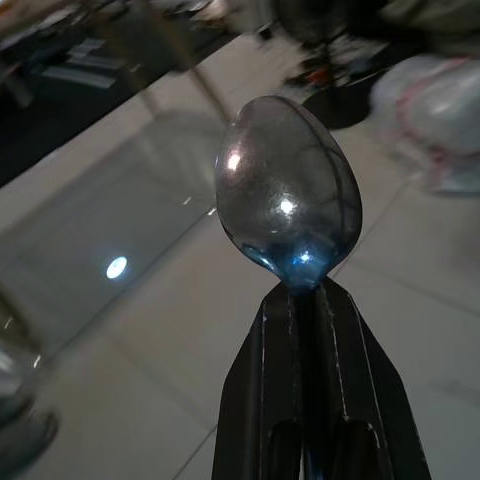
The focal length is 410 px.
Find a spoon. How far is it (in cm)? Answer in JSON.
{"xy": [289, 200], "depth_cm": 10.4}
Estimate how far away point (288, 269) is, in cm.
10.0
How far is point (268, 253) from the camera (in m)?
0.104
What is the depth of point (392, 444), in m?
0.063
